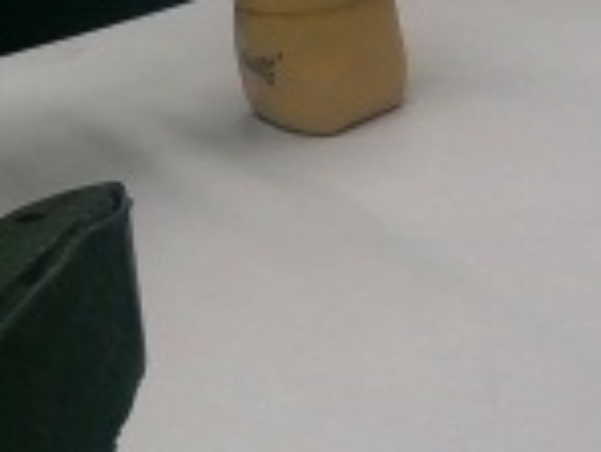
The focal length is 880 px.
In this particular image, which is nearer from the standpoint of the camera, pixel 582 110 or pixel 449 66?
pixel 582 110

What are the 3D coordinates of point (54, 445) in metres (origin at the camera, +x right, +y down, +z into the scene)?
(-0.020, 0.019, 0.080)

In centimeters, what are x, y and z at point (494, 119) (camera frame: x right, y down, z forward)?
(8.7, -4.8, 38.2)

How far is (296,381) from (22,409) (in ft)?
0.59

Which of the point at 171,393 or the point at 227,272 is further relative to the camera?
the point at 227,272

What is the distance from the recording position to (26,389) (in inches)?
2.95

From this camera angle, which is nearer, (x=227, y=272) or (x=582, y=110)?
(x=227, y=272)

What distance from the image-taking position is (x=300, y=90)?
393 mm

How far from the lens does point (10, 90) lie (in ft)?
1.77

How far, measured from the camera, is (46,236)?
8.5cm

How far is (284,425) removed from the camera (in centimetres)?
23.6

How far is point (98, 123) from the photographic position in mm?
469

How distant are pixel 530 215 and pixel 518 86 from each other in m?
0.12

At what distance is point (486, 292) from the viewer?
27.0 cm

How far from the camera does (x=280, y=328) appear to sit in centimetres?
27.6

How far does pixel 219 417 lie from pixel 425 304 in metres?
0.07

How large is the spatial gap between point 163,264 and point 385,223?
8.0cm

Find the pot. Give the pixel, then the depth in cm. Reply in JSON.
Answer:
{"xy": [320, 30], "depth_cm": 37.8}
